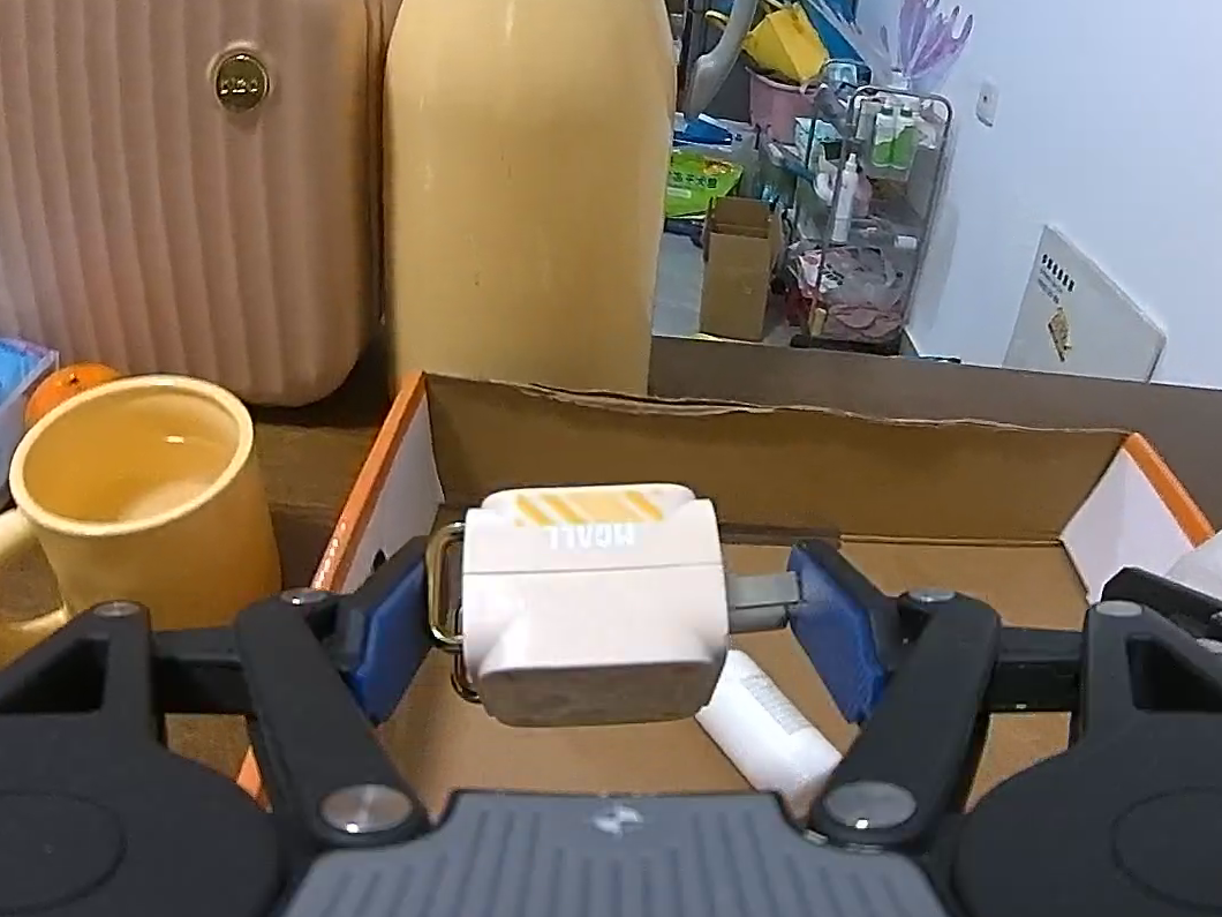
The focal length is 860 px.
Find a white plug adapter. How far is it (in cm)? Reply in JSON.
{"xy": [590, 619], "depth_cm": 13.1}
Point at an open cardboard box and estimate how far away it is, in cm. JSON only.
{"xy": [775, 458], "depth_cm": 36.4}
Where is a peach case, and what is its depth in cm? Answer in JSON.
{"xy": [118, 151], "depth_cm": 34.2}
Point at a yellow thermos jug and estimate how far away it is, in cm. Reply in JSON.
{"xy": [535, 128], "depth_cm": 35.5}
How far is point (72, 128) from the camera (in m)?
0.334
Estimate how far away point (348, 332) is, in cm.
40.5
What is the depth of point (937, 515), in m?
0.376
